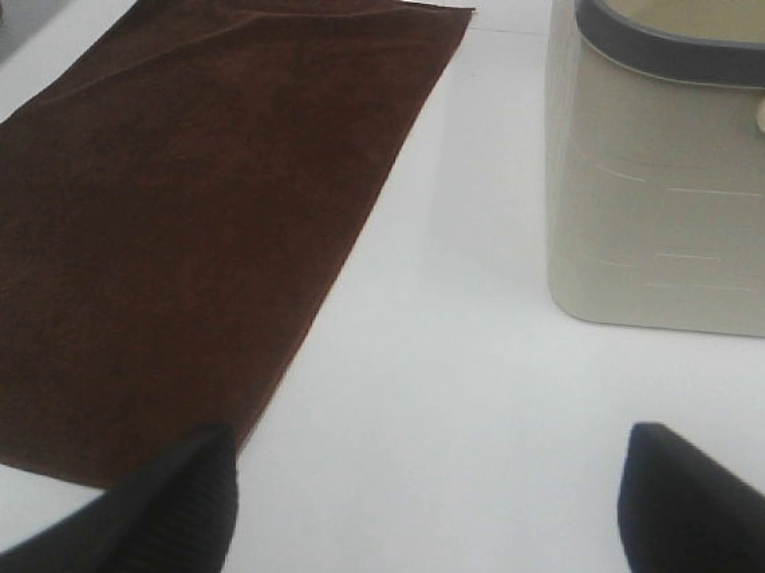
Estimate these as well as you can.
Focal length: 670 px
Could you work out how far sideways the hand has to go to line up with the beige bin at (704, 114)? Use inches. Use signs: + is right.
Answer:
+4.8
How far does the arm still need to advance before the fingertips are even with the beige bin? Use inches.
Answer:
7.8
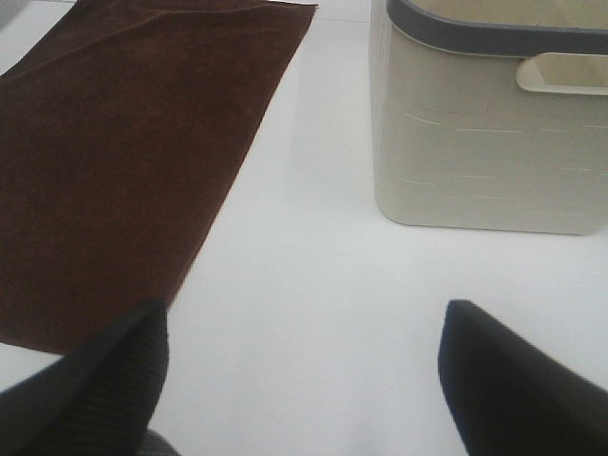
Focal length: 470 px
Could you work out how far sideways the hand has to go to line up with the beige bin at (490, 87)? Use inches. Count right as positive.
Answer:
+4.8
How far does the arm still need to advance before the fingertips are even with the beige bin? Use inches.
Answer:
8.1
